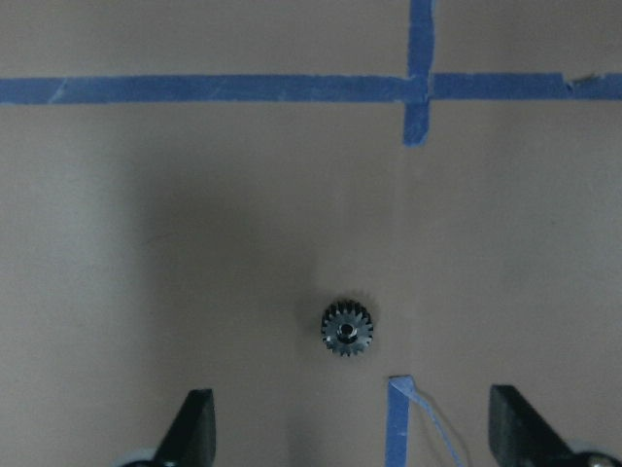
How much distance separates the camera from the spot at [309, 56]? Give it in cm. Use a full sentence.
The distance from the camera to the spot at [309, 56] is 17.1 centimetres.

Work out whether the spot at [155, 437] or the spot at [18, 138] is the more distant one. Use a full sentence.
For the spot at [155, 437] versus the spot at [18, 138], the deeper object is the spot at [155, 437].

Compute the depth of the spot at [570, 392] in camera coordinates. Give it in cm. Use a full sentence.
Along the camera's viewing axis, the spot at [570, 392] is 20.3 centimetres out.

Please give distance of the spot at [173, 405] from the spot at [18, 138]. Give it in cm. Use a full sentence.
The spot at [18, 138] lies at a distance from the spot at [173, 405] of about 13.1 centimetres.

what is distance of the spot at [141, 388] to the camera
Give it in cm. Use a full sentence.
The depth at the spot at [141, 388] is 20.6 centimetres.

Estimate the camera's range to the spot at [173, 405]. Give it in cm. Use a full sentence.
Seen from the camera, the spot at [173, 405] lies at a depth of 20.7 centimetres.

